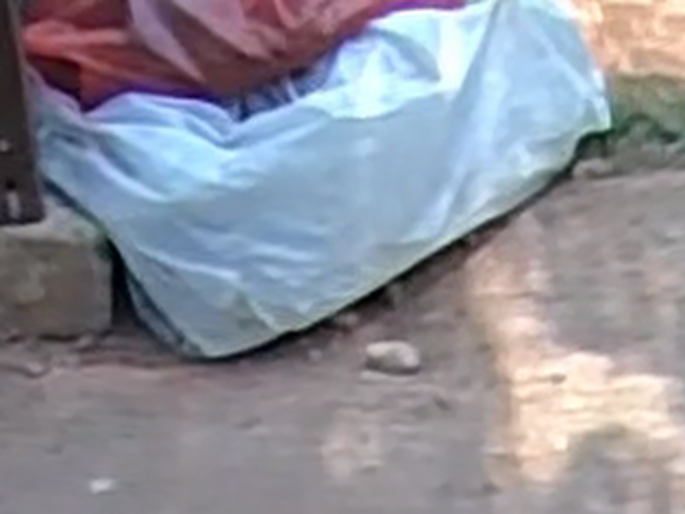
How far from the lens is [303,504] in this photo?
1.086 metres

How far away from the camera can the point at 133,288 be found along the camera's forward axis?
1.209 metres

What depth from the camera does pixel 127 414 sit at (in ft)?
3.817

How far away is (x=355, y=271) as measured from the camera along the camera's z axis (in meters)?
1.230

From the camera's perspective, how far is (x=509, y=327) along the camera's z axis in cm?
124.4

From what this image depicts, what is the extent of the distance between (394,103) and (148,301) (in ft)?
0.740

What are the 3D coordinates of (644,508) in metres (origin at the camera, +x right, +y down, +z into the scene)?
(0.188, 0.156, 1.077)

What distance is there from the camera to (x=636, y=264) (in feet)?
4.329

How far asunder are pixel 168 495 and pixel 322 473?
0.330ft

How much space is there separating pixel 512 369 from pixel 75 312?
1.028 ft

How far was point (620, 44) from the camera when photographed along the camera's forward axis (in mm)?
1776

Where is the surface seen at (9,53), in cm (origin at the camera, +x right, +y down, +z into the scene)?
(-23.7, -14.5, 121.1)

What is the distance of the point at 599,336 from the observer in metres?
1.235

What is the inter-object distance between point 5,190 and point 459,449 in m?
0.378

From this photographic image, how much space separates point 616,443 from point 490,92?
322 mm

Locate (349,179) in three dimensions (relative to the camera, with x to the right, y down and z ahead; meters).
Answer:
(0.004, -0.054, 1.202)

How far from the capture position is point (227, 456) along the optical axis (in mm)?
1134

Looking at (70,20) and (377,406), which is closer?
(377,406)
